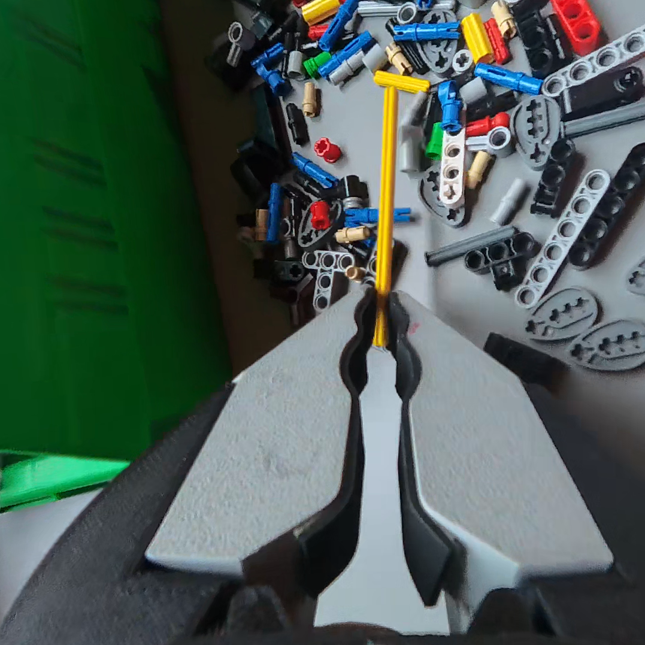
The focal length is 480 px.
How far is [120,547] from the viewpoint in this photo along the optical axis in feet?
0.227

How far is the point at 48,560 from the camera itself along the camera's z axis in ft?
0.229

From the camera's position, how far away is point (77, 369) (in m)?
0.146

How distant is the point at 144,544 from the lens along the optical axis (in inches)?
2.73

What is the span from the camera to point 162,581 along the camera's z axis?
0.212 feet

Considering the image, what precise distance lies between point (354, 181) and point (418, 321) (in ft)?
0.288

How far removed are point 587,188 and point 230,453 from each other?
0.421 ft

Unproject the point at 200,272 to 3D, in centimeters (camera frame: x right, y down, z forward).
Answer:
(-5.0, -2.1, 21.4)

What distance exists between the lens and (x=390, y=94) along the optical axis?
6.12 inches

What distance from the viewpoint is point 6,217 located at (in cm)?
14.2

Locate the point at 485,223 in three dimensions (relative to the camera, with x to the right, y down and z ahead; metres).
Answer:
(0.057, -0.034, 0.160)

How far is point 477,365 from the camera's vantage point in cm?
9.7

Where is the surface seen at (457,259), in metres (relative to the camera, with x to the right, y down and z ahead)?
(0.048, -0.022, 0.164)

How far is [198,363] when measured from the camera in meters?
0.195
